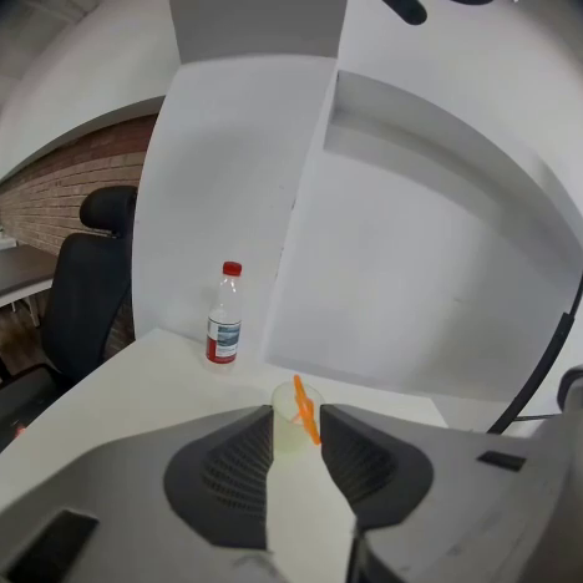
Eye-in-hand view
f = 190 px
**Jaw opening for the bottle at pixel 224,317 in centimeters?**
5.5 cm

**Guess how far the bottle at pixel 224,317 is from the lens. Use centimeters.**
31.7 cm

